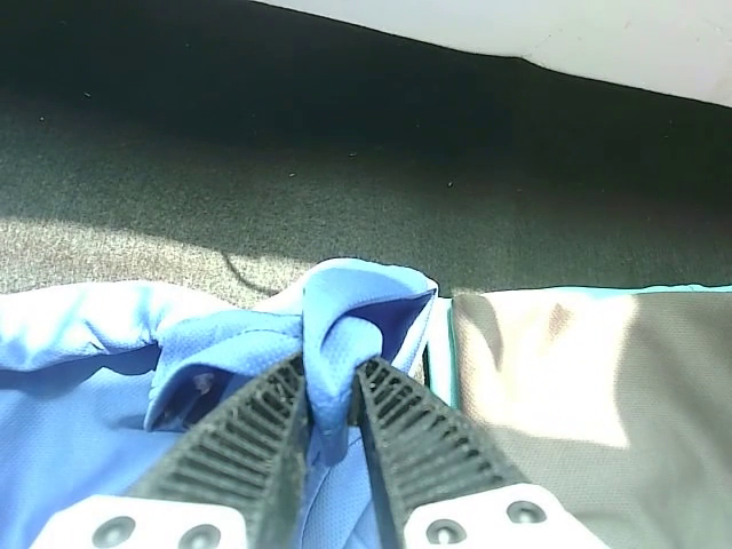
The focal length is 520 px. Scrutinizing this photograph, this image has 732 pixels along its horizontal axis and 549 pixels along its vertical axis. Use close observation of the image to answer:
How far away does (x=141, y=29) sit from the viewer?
0.32m

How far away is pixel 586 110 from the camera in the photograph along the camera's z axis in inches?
13.00

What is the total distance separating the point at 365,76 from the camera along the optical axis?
322mm

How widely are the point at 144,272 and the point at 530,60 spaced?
0.874 ft

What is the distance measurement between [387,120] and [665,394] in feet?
0.67

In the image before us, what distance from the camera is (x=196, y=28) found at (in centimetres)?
32.2

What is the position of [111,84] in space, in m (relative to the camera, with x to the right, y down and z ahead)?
(-0.145, -0.107, 0.304)

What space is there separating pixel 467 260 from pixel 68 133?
0.764ft

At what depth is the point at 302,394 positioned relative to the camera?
114mm

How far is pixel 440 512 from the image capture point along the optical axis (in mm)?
77

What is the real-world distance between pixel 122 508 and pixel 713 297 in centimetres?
24.9

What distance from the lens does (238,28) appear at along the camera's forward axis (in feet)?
1.06

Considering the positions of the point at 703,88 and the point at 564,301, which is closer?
the point at 564,301

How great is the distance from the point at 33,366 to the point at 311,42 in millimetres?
239

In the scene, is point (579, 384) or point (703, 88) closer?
point (579, 384)

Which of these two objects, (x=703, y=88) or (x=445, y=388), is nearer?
(x=445, y=388)

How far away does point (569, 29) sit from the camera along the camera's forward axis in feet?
1.02

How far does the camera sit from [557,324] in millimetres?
244

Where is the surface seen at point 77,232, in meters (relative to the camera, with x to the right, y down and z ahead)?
(-0.147, -0.018, 0.271)

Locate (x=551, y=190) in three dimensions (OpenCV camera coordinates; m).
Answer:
(0.113, -0.045, 0.308)

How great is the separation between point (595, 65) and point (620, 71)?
1.7 centimetres
